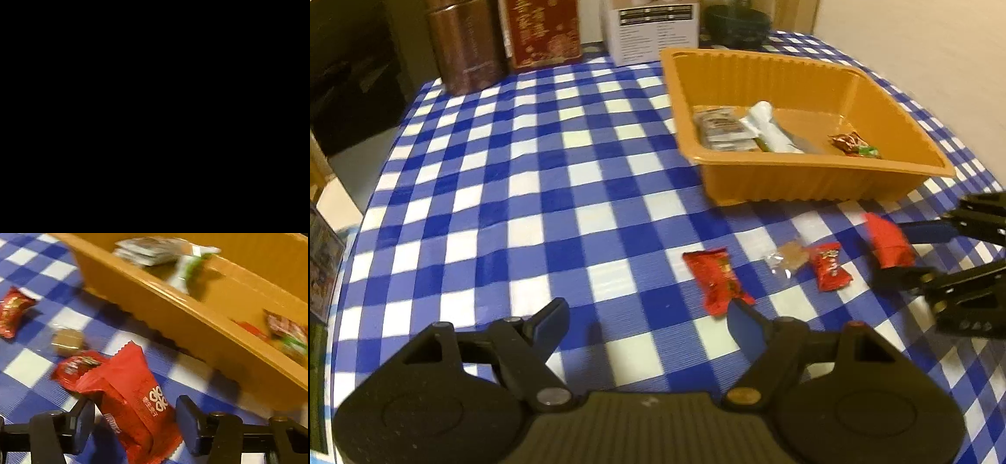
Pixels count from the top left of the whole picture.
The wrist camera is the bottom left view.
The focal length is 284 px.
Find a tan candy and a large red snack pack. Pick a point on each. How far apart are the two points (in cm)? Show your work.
Tan candy: pixel (68, 339), depth ≈ 21.0 cm
Large red snack pack: pixel (133, 401), depth ≈ 13.2 cm
Difference in the image plane ≈ 5.6 cm
Depth difference = 21.0 - 13.2 = 7.8 cm
Distance = √(difference in the image plane² + depth difference²) = √(5.6² + 7.8²) = 9.6 cm
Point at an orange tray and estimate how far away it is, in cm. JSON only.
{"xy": [212, 344], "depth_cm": 18.8}
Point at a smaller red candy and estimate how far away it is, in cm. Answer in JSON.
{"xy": [76, 367], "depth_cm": 18.7}
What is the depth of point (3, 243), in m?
0.314
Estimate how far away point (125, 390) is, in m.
0.134
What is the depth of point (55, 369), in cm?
19.0
